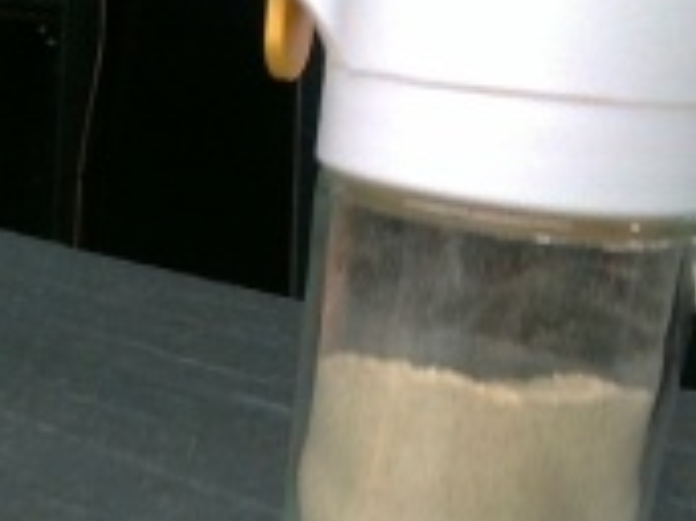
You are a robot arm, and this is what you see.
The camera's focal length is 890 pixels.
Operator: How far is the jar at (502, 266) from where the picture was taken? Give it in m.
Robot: 0.12
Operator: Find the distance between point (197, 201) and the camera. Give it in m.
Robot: 1.39
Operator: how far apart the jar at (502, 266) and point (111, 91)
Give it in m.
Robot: 1.22
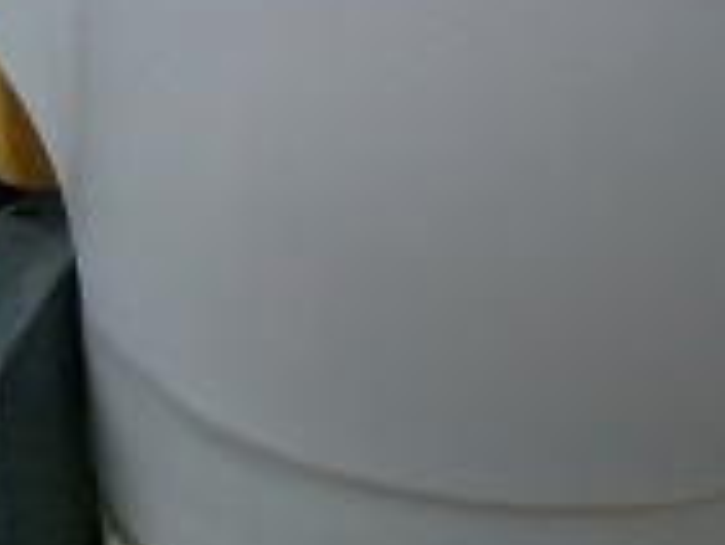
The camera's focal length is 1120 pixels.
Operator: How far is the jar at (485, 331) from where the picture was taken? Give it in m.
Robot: 0.06
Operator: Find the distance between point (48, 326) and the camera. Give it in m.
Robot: 0.08
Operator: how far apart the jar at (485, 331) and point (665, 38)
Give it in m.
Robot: 0.02
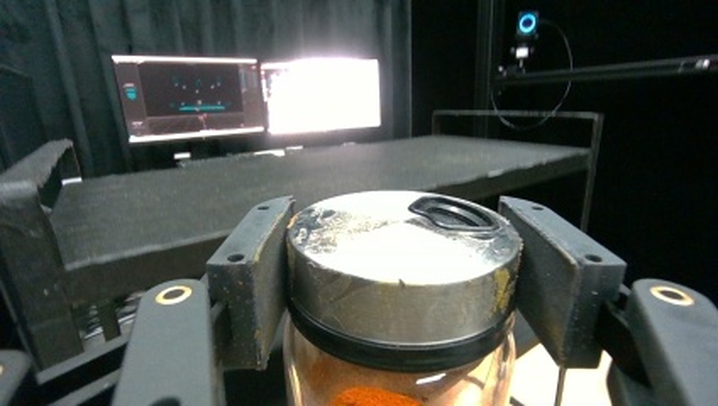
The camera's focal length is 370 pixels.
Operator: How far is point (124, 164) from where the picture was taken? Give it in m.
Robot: 1.68
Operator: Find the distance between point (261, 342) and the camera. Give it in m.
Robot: 0.08
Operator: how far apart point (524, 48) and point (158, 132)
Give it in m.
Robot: 1.44
